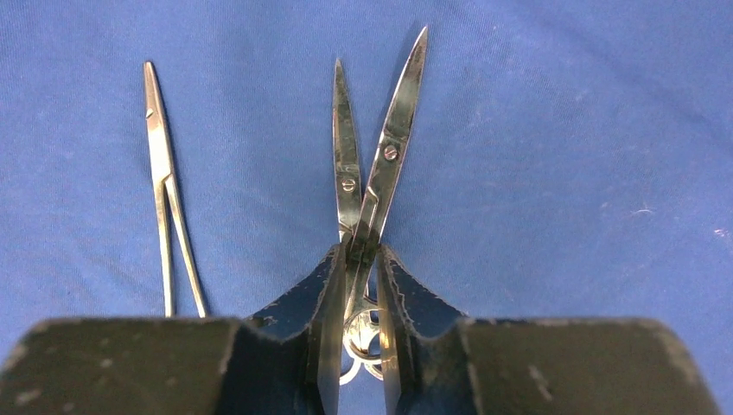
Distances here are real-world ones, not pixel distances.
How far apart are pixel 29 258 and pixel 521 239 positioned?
0.201 metres

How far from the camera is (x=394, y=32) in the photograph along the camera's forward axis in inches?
5.47

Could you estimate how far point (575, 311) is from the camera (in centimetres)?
16.4

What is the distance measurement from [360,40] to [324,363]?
0.379ft

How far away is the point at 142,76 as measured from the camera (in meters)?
0.138

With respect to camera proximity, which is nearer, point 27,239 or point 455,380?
point 455,380

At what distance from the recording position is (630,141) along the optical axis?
0.151 m

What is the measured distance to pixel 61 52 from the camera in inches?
5.34

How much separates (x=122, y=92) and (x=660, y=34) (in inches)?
8.16

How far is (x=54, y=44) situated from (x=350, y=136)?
113mm

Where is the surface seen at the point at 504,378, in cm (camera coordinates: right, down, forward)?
(1.2, 1.4, 3.1)

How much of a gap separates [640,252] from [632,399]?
163 mm

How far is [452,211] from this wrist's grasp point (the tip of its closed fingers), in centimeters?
4.1

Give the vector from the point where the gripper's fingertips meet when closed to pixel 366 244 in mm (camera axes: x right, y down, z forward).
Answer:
(2, -3, 1)

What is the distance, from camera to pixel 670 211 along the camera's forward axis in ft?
0.516

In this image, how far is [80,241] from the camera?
0.490ft

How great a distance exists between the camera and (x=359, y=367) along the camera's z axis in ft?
0.530

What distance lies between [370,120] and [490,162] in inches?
2.01

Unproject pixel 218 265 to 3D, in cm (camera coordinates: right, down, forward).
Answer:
(-6.0, 2.3, 15.4)

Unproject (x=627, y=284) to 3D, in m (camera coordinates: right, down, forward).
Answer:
(0.115, 0.033, 0.163)

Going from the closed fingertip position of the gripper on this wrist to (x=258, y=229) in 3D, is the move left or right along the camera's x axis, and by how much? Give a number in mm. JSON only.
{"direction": "left", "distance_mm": 41}

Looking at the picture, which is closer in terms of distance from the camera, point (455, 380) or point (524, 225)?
point (455, 380)

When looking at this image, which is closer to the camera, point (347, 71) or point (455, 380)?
point (455, 380)

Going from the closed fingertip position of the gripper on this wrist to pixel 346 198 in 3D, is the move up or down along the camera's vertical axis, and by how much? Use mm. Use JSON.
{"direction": "up", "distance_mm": 21}

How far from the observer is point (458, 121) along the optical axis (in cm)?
14.6
